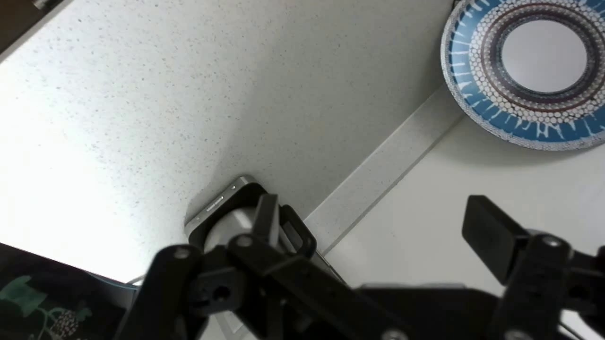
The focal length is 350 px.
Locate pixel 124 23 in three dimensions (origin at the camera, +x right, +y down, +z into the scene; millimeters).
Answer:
(-232, -190, 445)

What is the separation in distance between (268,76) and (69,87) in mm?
291

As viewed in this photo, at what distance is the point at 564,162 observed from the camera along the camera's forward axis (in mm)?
703

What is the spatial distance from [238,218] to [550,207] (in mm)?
599

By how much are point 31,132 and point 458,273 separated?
73.4 centimetres

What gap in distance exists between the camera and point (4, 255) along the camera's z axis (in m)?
0.87

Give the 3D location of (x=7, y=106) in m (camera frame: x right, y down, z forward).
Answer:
(-0.361, -0.079, 0.421)

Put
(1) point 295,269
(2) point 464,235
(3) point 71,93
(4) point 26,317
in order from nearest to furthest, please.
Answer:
(1) point 295,269 → (2) point 464,235 → (3) point 71,93 → (4) point 26,317

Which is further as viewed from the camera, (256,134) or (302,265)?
(256,134)

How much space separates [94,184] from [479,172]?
29.20 inches

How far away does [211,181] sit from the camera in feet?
2.12

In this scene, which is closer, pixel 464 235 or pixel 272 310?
pixel 272 310

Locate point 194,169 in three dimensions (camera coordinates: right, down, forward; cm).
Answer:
(-19.7, -0.3, 61.2)

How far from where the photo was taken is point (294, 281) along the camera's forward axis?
0.289 ft

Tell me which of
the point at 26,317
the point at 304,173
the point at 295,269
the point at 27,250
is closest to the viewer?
the point at 295,269

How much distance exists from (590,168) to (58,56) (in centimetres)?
90.5

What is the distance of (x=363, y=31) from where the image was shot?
2.195ft

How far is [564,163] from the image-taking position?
0.70 meters

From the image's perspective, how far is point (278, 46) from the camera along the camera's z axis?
58.3 cm

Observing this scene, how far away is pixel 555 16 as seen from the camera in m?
0.75

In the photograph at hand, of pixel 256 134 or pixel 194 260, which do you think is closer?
pixel 194 260

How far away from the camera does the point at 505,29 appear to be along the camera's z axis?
76.8cm

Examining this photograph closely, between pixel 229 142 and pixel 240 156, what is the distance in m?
0.04
